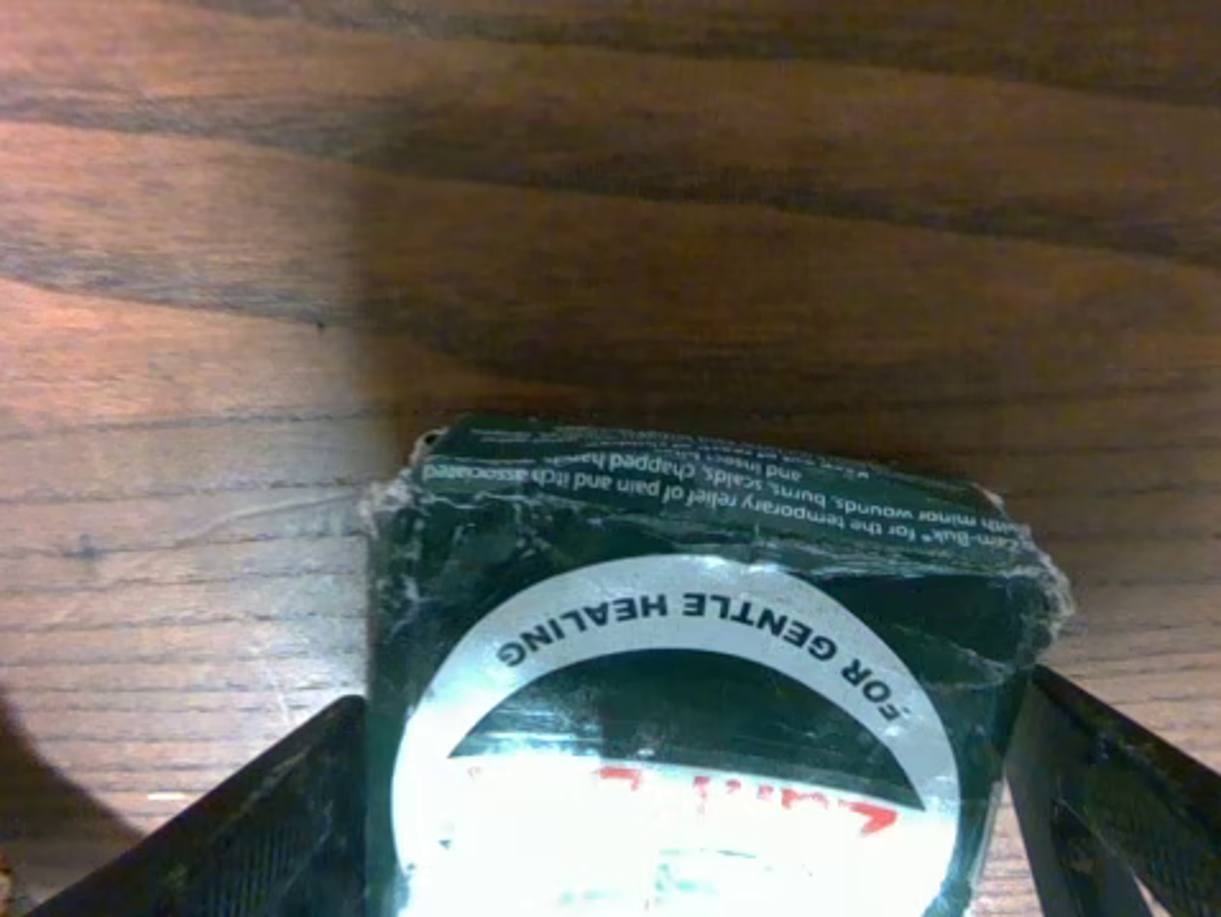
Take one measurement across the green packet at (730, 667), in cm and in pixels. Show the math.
Real span ~ 6.0 cm
Edges: (371, 667), (1028, 667)
Span in pixels = 1028 - 371 = 657 px
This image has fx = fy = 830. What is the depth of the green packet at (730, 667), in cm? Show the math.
Depth = focal length * real span / span in pixels = 830 * 6.0 / 657 = 7.6 cm
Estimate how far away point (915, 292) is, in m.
0.09
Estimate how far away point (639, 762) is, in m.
0.08
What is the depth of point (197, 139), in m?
0.09
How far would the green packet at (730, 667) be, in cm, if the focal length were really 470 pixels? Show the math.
Depth = focal length * real span / span in pixels = 470 * 6.0 / 657 = 4.3 cm
